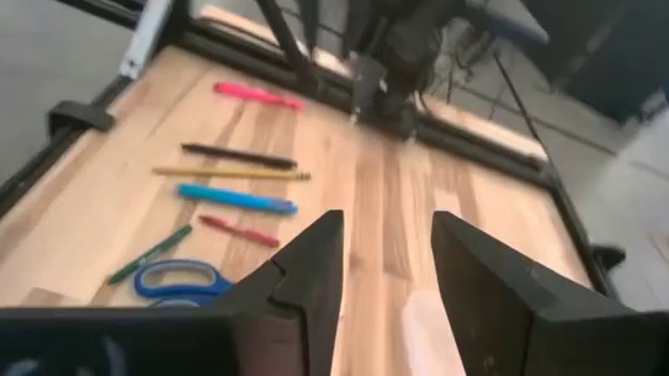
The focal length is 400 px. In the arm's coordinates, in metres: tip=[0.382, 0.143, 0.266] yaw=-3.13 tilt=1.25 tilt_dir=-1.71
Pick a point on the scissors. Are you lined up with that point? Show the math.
Scissors: at (179, 295)
Going straight down, the gripper lands: below the image
Error right in the image ≈ -0.052 m
Error up in the image ≈ 0.114 m
Image right, in the arm's axes = (cos(yaw), sin(yaw)) = (cos(-3.13), sin(-3.13)) = (-1.000, -0.012)
Image up, in the arm's axes = (-sin(yaw), cos(yaw)) = (0.012, -1.000)
Move = error right × image right + error up × image up = -0.052 × (-1.000, -0.012) + 0.114 × (0.012, -1.000) = (0.053, -0.113) m
New position = tip + move = (0.382, 0.143) + (0.053, -0.113) = (0.435, 0.030) m
Distance to move = √(0.053² + (-0.113)²) = 0.125 m
Lined up (within 0.02 m)? 0.125 ≥ 0.02, so no
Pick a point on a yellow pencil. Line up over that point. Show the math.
Yellow pencil: at (258, 173)
Going straight down, the gripper lands: below the image
Error right in the image ≈ -0.013 m
Error up in the image ≈ 0.292 m
Image right, in the arm's axes = (cos(yaw), sin(yaw)) = (cos(-3.13), sin(-3.13)) = (-1.000, -0.012)
Image up, in the arm's axes = (-sin(yaw), cos(yaw)) = (0.012, -1.000)
Move = error right × image right + error up × image up = -0.013 × (-1.000, -0.012) + 0.292 × (0.012, -1.000) = (0.017, -0.292) m
New position = tip + move = (0.382, 0.143) + (0.017, -0.292) = (0.399, -0.149) m
Distance to move = √(0.017² + (-0.292)²) = 0.292 m
Lined up before the move (within 0.02 m)? 0.292 ≥ 0.02, so no
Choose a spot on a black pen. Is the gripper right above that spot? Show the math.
Black pen: at (282, 164)
Going straight down, the gripper lands: below the image
Error right in the image ≈ 0.016 m
Error up in the image ≈ 0.320 m
Image right, in the arm's axes = (cos(yaw), sin(yaw)) = (cos(-3.13), sin(-3.13)) = (-1.000, -0.012)
Image up, in the arm's axes = (-sin(yaw), cos(yaw)) = (0.012, -1.000)
Move = error right × image right + error up × image up = 0.016 × (-1.000, -0.012) + 0.320 × (0.012, -1.000) = (-0.012, -0.320) m
New position = tip + move = (0.382, 0.143) + (-0.012, -0.320) = (0.370, -0.177) m
Distance to move = √((-0.012)² + (-0.320)²) = 0.320 m
Lined up (within 0.02 m)? 0.320 ≥ 0.02, so no
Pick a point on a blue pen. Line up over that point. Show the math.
Blue pen: at (192, 191)
Going straight down, the gripper lands: below the image
Error right in the image ≈ -0.074 m
Error up in the image ≈ 0.231 m
Image right, in the arm's axes = (cos(yaw), sin(yaw)) = (cos(-3.13), sin(-3.13)) = (-1.000, -0.012)
Image up, in the arm's axes = (-sin(yaw), cos(yaw)) = (0.012, -1.000)
Move = error right × image right + error up × image up = -0.074 × (-1.000, -0.012) + 0.231 × (0.012, -1.000) = (0.077, -0.230) m
New position = tip + move = (0.382, 0.143) + (0.077, -0.230) = (0.459, -0.087) m
Distance to move = √(0.077² + (-0.230)²) = 0.243 m
Lined up before the move (within 0.02 m)? 0.243 ≥ 0.02, so no
